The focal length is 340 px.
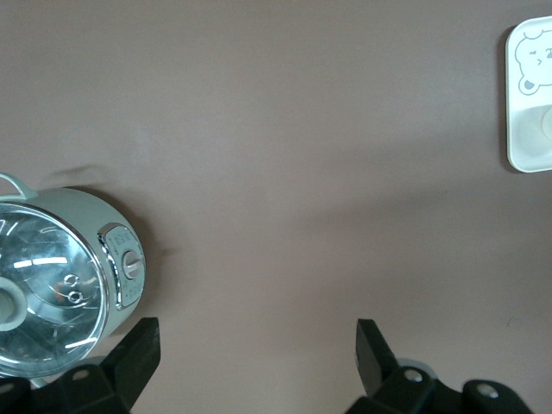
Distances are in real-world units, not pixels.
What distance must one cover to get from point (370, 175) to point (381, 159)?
3.1cm

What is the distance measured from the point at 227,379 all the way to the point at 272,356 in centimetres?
9.3

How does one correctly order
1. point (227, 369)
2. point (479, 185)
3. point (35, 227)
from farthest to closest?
point (227, 369)
point (479, 185)
point (35, 227)

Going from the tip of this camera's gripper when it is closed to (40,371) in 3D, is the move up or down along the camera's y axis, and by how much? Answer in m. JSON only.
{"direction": "down", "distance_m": 0.154}

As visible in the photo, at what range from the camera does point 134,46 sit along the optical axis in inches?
19.80

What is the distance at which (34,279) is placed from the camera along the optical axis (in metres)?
0.498

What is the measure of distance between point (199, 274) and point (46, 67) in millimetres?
401

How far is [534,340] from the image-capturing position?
57.3cm

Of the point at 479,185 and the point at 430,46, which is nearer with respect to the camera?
the point at 430,46

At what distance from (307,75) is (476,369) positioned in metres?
0.578

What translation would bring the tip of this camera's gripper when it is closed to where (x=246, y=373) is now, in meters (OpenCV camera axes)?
(-0.048, 0.229, 0.429)

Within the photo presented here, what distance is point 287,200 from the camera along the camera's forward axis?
1.767ft

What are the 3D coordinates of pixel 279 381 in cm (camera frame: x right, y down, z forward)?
(0.2, 30.6, 59.4)

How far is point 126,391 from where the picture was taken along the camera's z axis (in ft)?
0.396

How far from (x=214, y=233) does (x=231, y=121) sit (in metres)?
0.182

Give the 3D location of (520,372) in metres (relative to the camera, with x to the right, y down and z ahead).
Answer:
(0.425, 0.284, 0.583)

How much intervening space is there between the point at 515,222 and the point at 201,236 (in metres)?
0.513

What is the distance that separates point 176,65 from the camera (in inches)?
19.95

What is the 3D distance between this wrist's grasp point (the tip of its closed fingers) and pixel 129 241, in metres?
0.382

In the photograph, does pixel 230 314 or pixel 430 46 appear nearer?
pixel 430 46

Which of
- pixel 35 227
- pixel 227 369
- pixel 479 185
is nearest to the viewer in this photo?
pixel 35 227

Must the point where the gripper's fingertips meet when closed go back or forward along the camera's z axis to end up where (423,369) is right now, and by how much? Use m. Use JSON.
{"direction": "back", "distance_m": 0.059}

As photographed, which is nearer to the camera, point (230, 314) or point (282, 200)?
point (282, 200)

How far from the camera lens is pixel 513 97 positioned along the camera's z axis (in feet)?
1.651

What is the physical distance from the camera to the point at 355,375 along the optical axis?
0.589 metres

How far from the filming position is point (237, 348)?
58.5 cm

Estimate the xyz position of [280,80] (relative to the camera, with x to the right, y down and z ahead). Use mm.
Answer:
(3, -198, 508)
